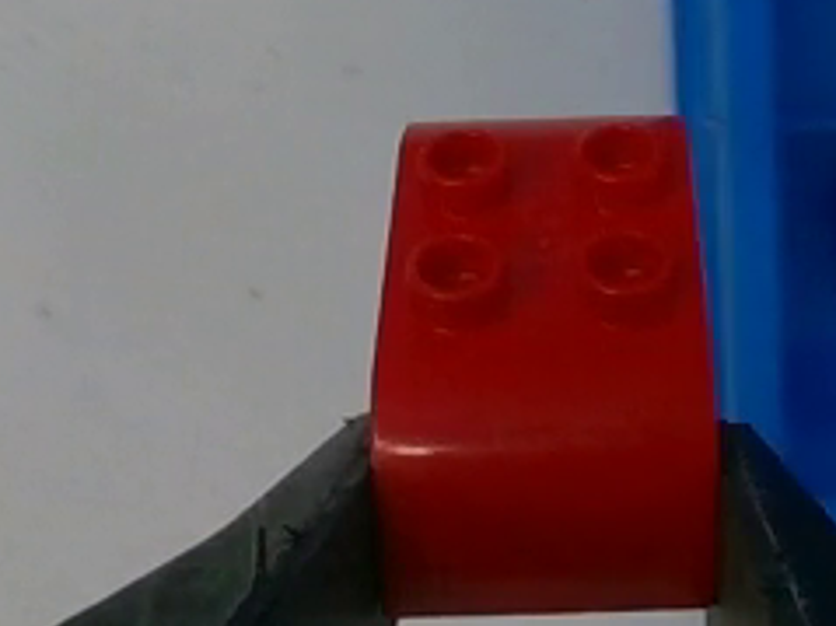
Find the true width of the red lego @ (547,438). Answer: about 3.3 centimeters
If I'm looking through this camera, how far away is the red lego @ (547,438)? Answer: about 13.0 centimeters
